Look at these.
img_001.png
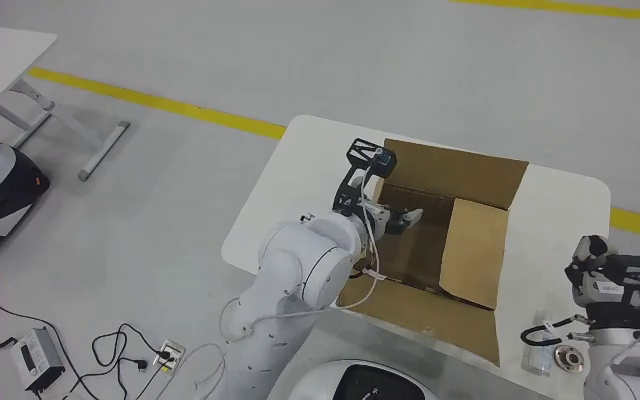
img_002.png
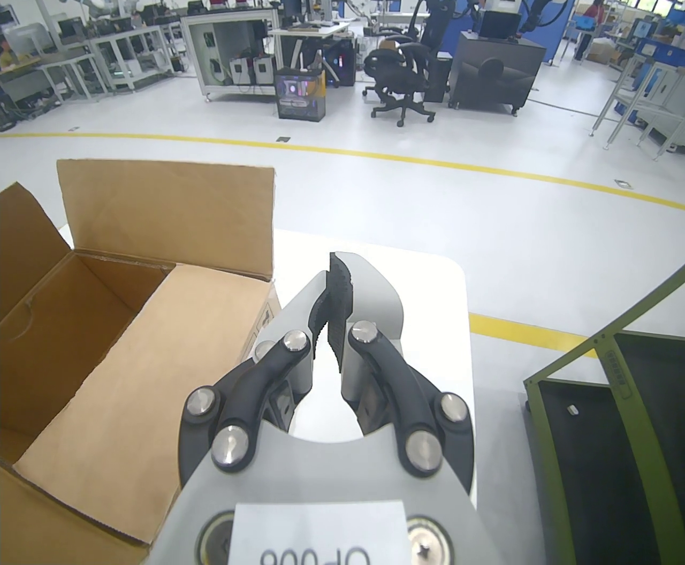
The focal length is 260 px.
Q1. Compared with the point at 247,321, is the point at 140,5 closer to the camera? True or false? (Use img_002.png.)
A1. False.

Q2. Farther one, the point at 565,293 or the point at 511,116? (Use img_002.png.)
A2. The point at 511,116.

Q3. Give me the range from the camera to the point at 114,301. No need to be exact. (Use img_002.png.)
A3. 37 cm.

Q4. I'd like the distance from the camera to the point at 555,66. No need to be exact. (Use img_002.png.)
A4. 430 cm.

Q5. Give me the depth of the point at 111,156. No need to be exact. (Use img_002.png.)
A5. 220 cm.

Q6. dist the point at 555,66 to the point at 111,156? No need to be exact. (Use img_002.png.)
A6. 712 cm.

